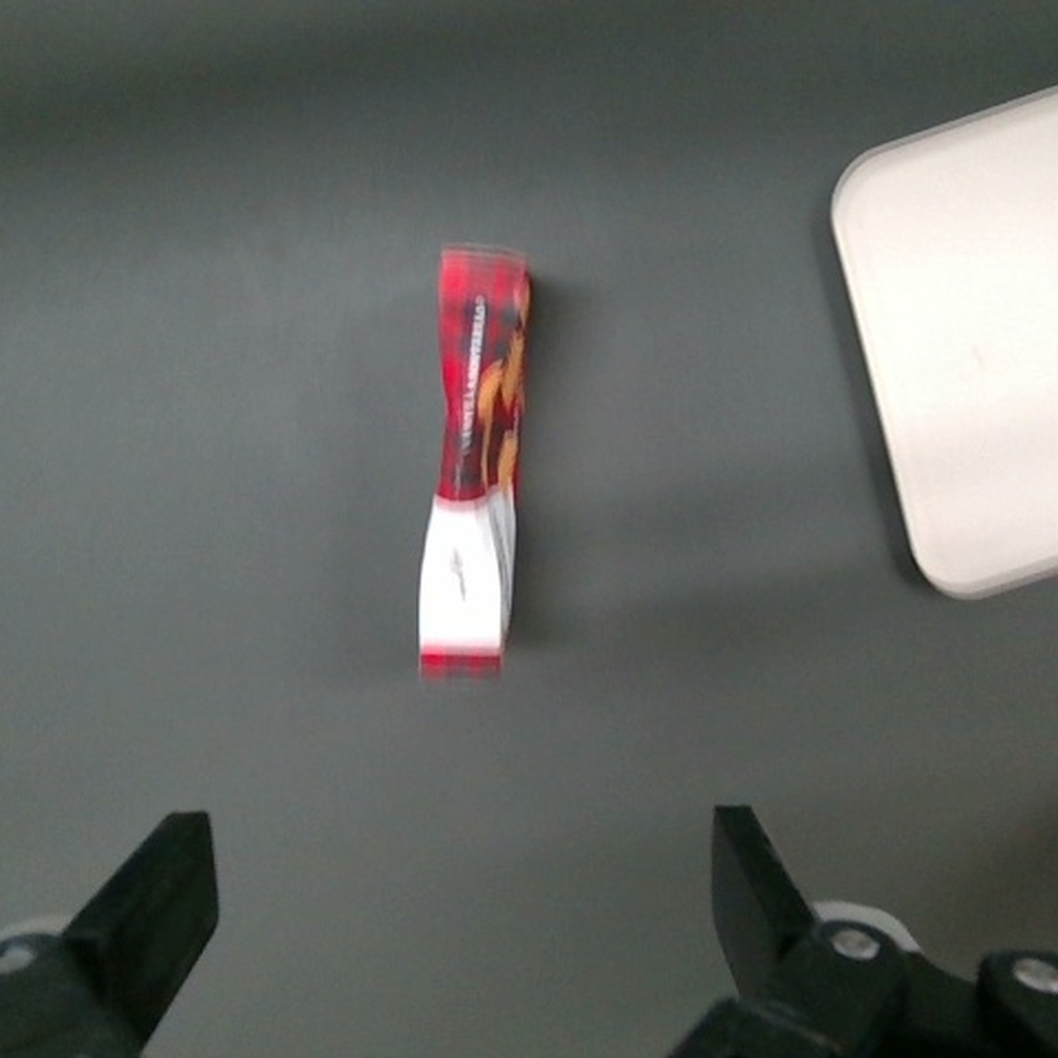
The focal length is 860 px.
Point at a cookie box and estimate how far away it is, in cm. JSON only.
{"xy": [477, 463], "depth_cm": 42.9}
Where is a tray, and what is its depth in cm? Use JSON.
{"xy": [1054, 331], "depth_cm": 50.9}
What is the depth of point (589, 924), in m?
0.58
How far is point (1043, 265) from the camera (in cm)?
50.2
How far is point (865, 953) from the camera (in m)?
0.10
